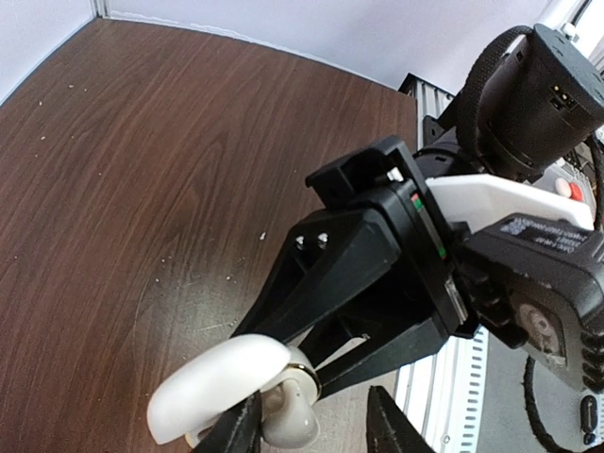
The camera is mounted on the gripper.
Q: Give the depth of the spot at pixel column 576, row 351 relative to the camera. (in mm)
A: 50 mm
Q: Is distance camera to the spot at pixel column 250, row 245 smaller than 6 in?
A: no
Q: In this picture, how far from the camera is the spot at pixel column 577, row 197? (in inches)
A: 21.2 in
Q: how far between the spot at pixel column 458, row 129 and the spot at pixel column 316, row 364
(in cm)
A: 13.6 cm
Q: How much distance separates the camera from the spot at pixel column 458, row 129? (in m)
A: 0.148 m
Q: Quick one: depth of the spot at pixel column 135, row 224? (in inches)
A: 12.6 in
